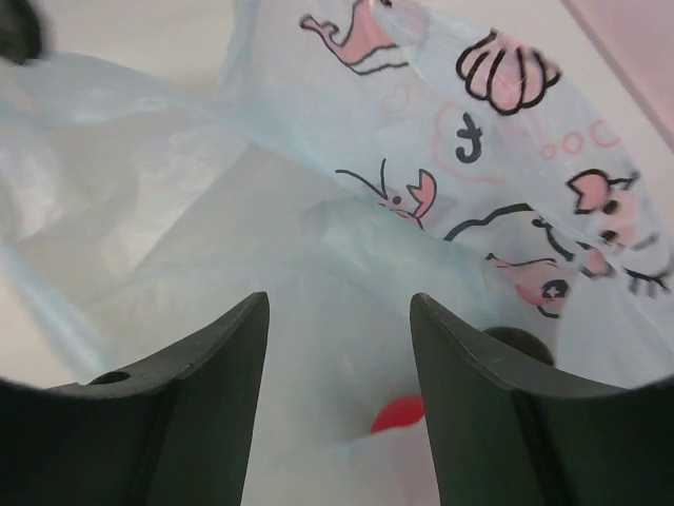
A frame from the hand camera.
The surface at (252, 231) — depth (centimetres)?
The estimated depth of the surface at (252, 231) from the camera is 37.3 centimetres.
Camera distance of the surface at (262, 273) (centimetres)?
The surface at (262, 273) sits 35.8 centimetres from the camera.
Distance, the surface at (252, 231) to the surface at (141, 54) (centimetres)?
The direct distance between the surface at (252, 231) and the surface at (141, 54) works out to 21.7 centimetres.
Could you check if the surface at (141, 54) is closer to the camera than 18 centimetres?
no
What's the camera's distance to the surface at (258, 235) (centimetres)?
Along the camera's viewing axis, the surface at (258, 235) is 37.2 centimetres out.
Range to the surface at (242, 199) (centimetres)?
The surface at (242, 199) appears at a camera distance of 38.4 centimetres.
